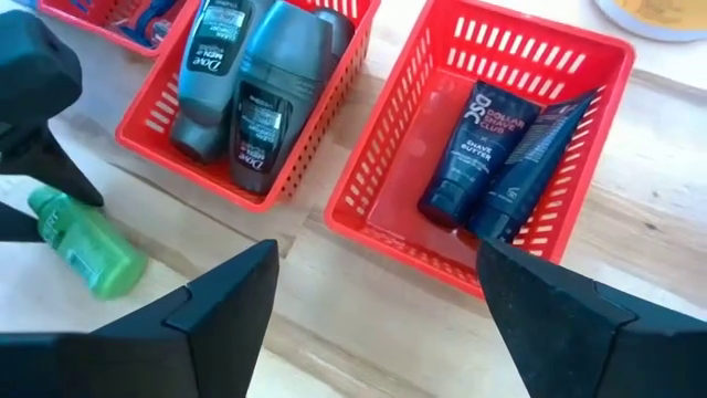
### If the next step is grabbing the blue tube seen at x=519, y=184, which way, left or right in the camera image, should the gripper head?
(1) right (2) left
1

### To crop the green bottle seen at x=92, y=247 out of the photo while keeping the blue tube seen at x=519, y=184, which edge should you trim from: bottom or top?
(1) bottom (2) top
1

### In the camera image, does the green bottle seen at x=92, y=247 fail to be on the gripper's right?
(1) yes (2) no
1

### Treated as a south-up map, would the dark grey deodorant bottle seen at x=283, y=73 lie to the south of the green bottle seen at x=92, y=247?
(1) no (2) yes
2

### If the photo were mistakenly rotated 180 degrees and then flipped left-to-right, which side of centre would the blue tube seen at x=519, y=184 be on, left or right?
(1) left (2) right
2

